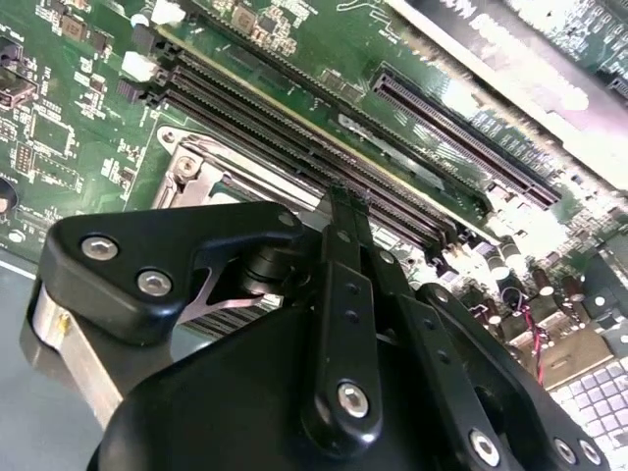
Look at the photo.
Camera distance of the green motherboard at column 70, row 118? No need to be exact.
16 cm

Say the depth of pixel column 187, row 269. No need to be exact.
8 cm

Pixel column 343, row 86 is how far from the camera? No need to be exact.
15 cm

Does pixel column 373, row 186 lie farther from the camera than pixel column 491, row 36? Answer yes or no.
yes

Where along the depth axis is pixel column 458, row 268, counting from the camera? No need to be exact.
17 cm

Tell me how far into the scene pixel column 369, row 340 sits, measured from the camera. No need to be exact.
8 cm

